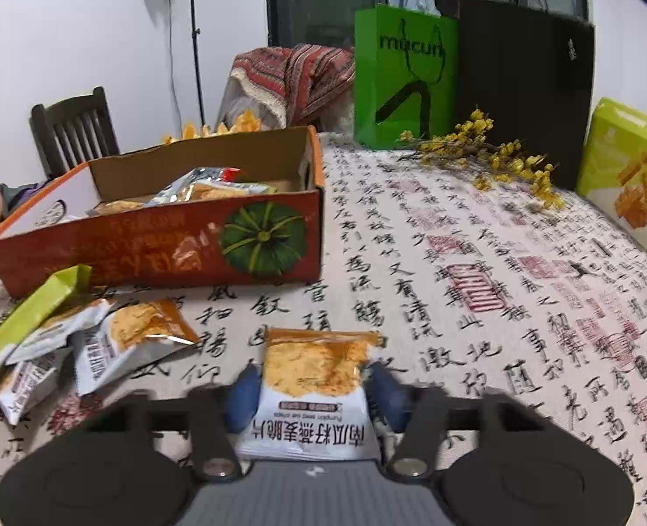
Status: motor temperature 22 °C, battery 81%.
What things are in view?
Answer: Snack packets, an open red cardboard box, a green bag, a large black bag or box, yellow flowers, a chair, a patterned cloth and a black gripper.
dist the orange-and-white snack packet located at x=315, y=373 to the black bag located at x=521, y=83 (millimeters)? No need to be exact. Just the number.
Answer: 567
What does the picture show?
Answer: A black gripper is positioned around an orange-and-white snack packet on a calligraphy-print tablecloth, with more packets and an open red box nearby.
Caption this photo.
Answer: A gripper reaches for a snack packet on a table covered in Chinese calligraphy print.
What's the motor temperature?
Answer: 22 °C
